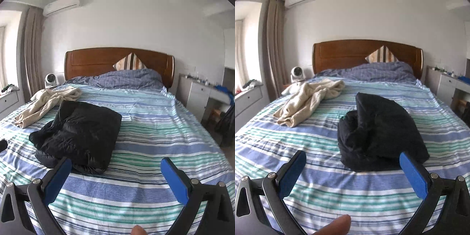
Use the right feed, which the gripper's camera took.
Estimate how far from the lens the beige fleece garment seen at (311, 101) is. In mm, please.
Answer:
approx. 652mm
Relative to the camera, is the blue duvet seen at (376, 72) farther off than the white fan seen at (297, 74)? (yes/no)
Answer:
no
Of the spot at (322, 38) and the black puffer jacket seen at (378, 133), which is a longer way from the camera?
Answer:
the spot at (322, 38)
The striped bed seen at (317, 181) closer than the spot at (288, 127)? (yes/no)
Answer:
yes
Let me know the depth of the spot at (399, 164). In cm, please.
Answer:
approx. 29.5cm
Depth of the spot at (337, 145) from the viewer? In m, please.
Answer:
approx. 0.404m
